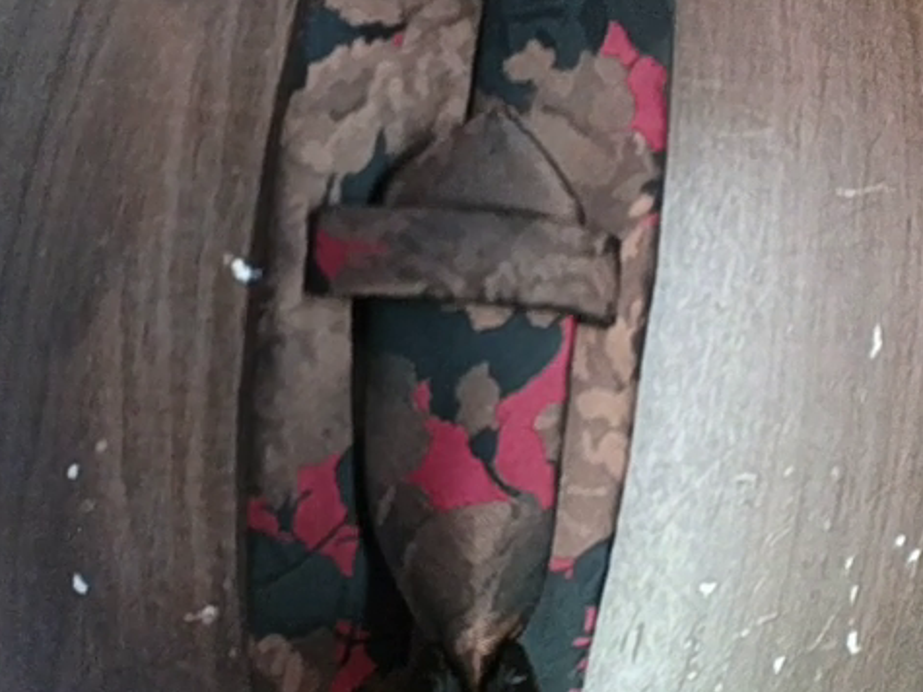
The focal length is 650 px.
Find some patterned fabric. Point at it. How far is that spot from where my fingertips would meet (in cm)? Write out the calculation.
Where the fingertips would meet: at (472, 673), depth ≈ 9.3 cm
Patterned fabric: at (508, 387), depth ≈ 9.5 cm
Forward = object depth − fingertip depth = 9.5 − 9.3 = 0.2 cm
Right of the fingertips ≈ 0.5 cm
Down from the fingertips ≈ -4.5 cm
Total distance = √(forward² + right² + down²) = √(0.2² + 0.5² + (-4.5)²) = 4.5 cm
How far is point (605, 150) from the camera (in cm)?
10.5
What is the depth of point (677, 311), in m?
0.116
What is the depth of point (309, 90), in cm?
10.2
